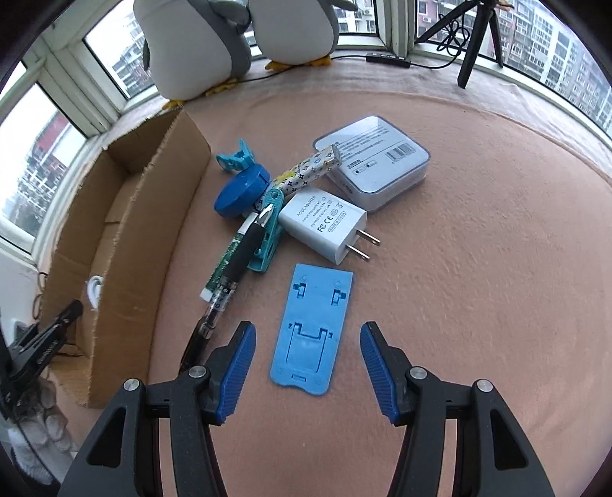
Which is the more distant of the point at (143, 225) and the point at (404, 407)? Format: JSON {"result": "point at (143, 225)"}
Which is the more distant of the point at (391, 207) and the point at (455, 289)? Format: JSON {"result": "point at (391, 207)"}
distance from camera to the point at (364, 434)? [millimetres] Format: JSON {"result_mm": 114}
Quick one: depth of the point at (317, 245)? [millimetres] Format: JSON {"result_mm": 145}
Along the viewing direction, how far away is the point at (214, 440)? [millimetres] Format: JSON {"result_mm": 125}
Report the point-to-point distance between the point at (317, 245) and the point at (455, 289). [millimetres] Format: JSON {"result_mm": 96}
